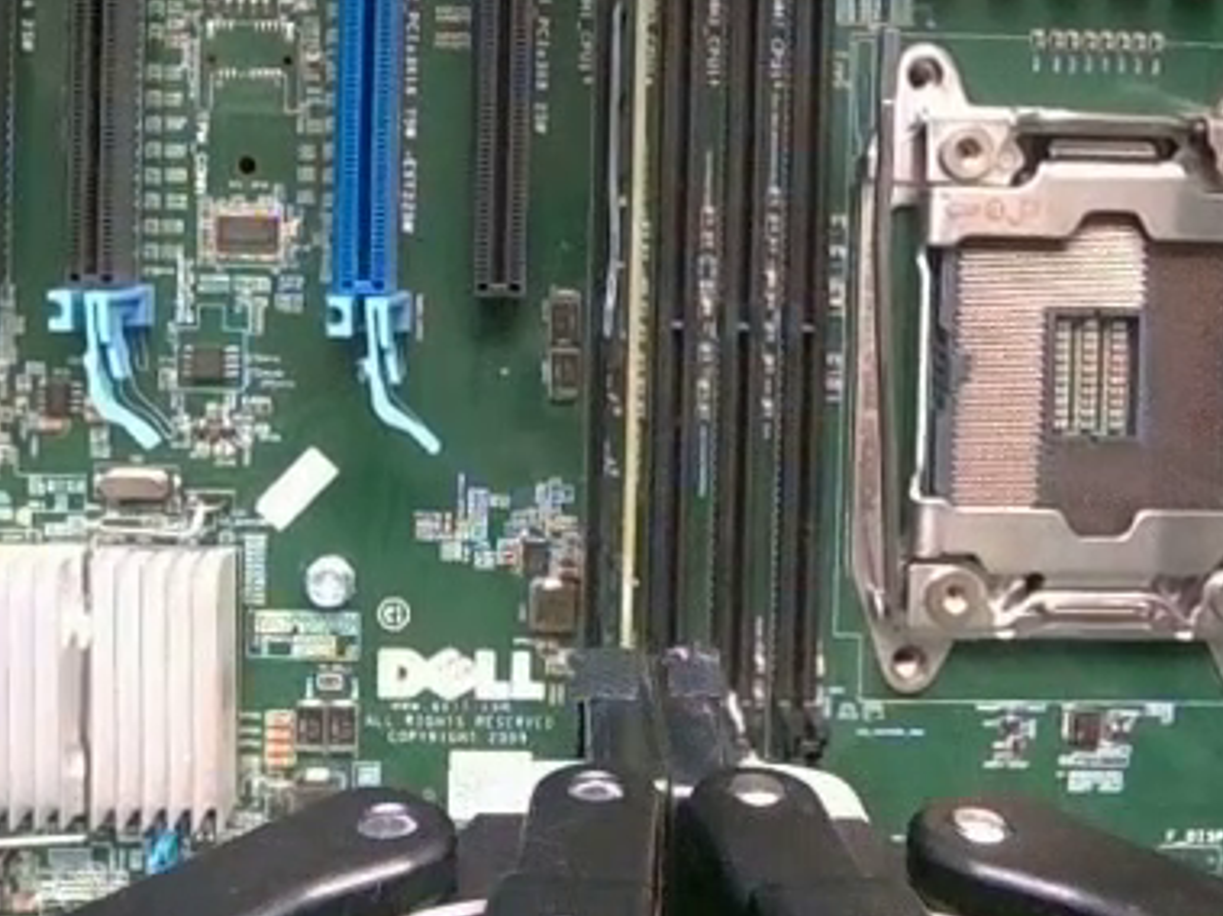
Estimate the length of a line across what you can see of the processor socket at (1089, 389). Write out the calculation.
True span ≈ 8.3 cm
Edge pixels: (1089, 114), (1089, 637)
Span in the image = 637 - 114 = 523 px
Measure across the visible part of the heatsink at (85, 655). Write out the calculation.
True span ≈ 4.2 cm
Edge pixels: (85, 546), (85, 824)
Span in the image = 824 - 546 = 278 px
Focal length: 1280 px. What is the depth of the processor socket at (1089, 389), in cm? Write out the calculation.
Depth = focal length · true span / span in the image = 1280 · 8.3 / 523 = 20.3 cm
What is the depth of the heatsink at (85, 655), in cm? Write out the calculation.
Depth = focal length · true span / span in the image = 1280 · 4.2 / 278 = 19.3 cm
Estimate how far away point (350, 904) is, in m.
0.091
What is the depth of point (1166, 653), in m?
0.206
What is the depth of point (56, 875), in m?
0.199
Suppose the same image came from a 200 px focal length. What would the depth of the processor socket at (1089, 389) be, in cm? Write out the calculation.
Depth = focal length · true span / span in the image = 200 · 8.3 / 523 = 3.2 cm
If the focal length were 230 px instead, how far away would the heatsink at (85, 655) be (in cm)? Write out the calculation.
Depth = focal length · true span / span in the image = 230 · 4.2 / 278 = 3.5 cm
